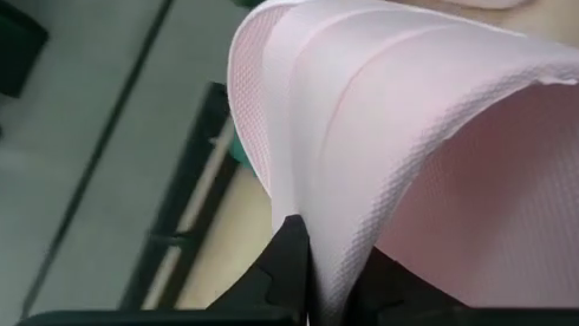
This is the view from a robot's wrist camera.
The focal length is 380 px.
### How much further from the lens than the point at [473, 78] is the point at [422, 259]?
6.8cm.

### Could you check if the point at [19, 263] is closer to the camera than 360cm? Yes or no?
Yes.

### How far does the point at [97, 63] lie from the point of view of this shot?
201.2cm.

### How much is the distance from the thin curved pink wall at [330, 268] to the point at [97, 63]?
226.4cm.

